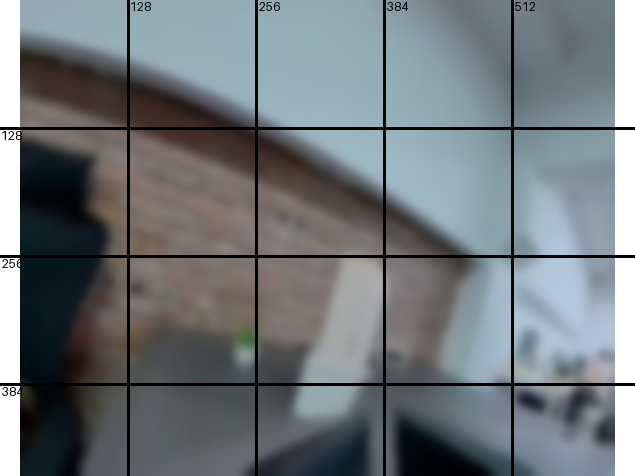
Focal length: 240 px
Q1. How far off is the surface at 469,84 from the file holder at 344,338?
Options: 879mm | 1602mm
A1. 1602mm

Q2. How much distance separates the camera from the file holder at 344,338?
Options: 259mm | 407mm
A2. 407mm

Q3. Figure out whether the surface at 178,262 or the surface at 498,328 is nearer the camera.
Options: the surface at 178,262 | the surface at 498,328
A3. the surface at 178,262

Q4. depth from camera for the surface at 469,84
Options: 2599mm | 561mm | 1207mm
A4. 1207mm

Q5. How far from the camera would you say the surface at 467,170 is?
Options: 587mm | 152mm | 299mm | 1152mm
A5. 1152mm

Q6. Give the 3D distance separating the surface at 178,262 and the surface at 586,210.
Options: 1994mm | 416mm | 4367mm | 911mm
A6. 4367mm

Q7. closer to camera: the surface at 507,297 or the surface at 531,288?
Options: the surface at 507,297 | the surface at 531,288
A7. the surface at 507,297

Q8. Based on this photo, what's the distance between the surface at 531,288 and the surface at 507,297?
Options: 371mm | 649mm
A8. 649mm

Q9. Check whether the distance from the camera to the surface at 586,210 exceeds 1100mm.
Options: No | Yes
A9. Yes

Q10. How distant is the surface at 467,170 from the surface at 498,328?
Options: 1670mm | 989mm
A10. 989mm

